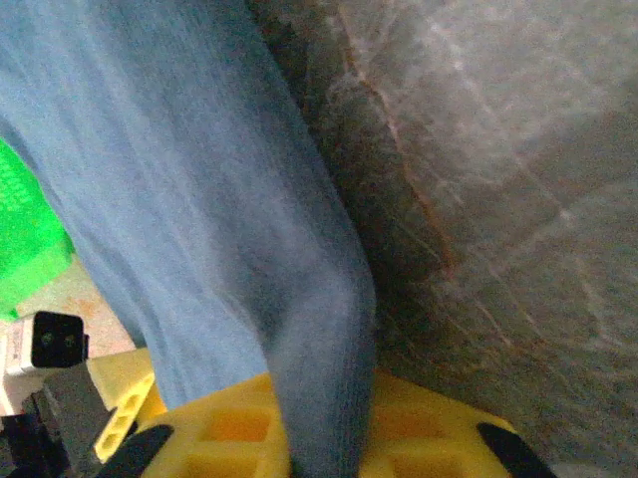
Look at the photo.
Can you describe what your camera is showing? Your yellow gripper is at a piece of blue fabric beside a dark grey, stone-like surface with pale and rusty veins, with part of a bright green object at the left edge.
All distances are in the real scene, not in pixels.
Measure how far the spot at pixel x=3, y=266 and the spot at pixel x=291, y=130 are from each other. 41.4 cm
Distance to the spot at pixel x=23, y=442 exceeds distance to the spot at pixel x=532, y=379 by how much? 17.0 cm
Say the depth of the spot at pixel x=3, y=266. 35.6 cm
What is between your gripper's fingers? a piece of fabric
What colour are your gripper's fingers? yellow
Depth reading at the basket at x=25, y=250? 37.2 cm
